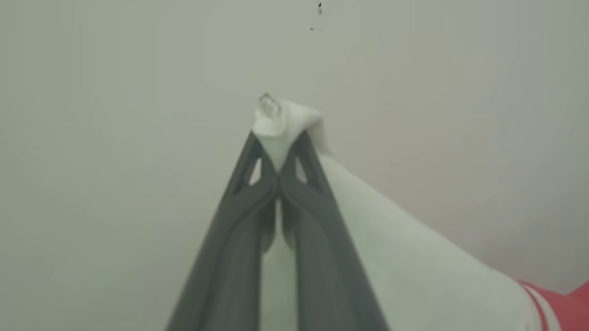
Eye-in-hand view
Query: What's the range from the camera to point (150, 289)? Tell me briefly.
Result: The image puts point (150, 289) at a depth of 13.6 inches.
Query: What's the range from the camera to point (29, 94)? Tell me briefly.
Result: The image puts point (29, 94) at a depth of 11.0 inches.
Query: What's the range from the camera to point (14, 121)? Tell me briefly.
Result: The image puts point (14, 121) at a depth of 11.1 inches.
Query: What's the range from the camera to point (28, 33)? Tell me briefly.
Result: The image puts point (28, 33) at a depth of 10.6 inches.
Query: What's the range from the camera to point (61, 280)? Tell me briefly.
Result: The image puts point (61, 280) at a depth of 12.8 inches.
